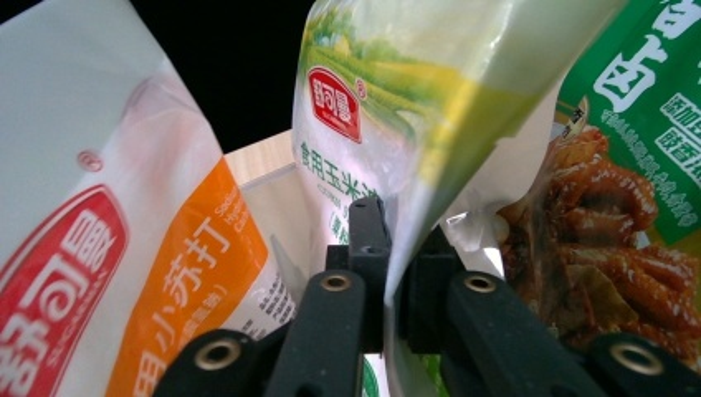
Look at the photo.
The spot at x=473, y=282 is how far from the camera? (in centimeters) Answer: 7.2cm
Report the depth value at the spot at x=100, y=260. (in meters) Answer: 0.075m
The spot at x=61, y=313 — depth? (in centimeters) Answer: 6.6cm
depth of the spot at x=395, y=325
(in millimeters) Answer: 79mm
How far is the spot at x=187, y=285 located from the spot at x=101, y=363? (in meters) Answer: 0.037m
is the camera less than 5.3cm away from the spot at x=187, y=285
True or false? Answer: false
